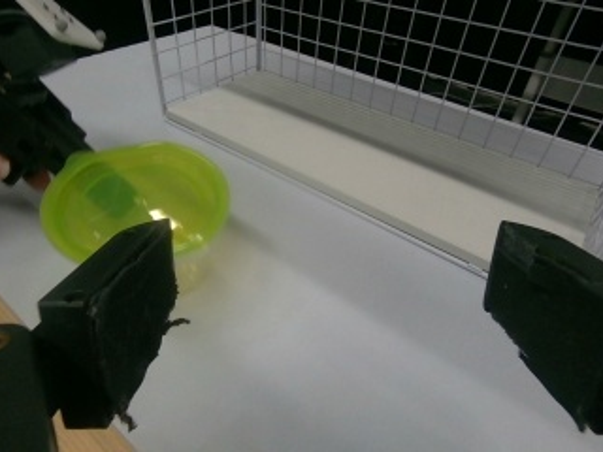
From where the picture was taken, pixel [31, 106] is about 255 millimetres away.
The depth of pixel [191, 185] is 240 millimetres.
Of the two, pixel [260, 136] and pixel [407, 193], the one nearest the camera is pixel [407, 193].
